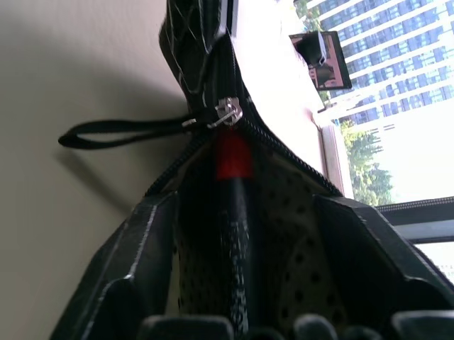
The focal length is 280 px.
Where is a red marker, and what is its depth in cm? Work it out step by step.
Position in the image: (233, 159)
Edge pixels: (220, 233), (261, 229)
Size in the image = √((261 − 220)² + (233 − 229)²) = 41 px
Real size ≈ 1.6 cm
Distance from the camera = focal length × real size / size in the image = 280 × 1.6 / 41 = 10.9 cm
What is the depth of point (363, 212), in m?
0.076
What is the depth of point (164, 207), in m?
0.088
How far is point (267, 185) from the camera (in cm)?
10.8
